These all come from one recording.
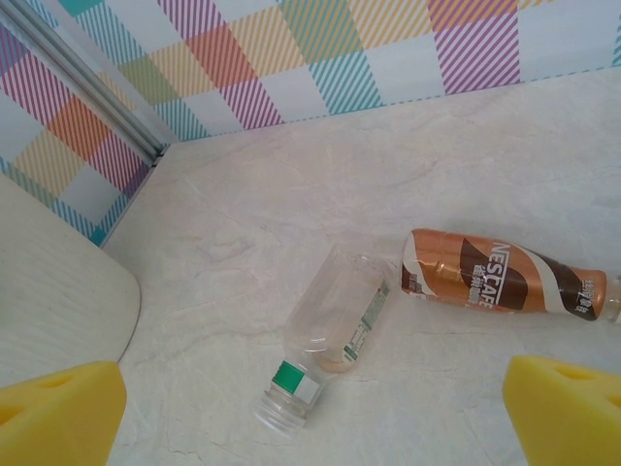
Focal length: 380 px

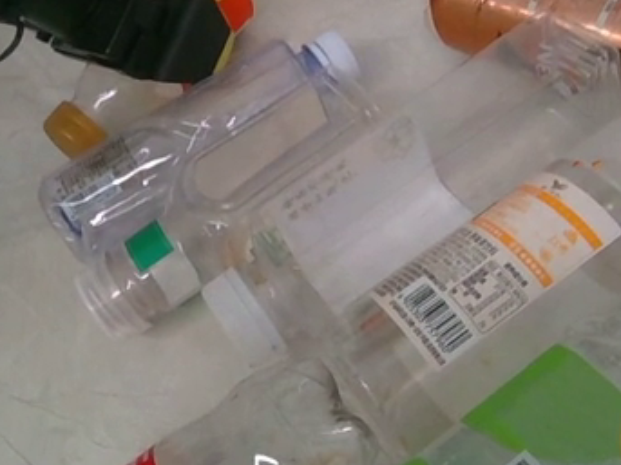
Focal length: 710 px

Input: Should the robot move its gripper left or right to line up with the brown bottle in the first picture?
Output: right
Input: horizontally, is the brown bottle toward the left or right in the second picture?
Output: right
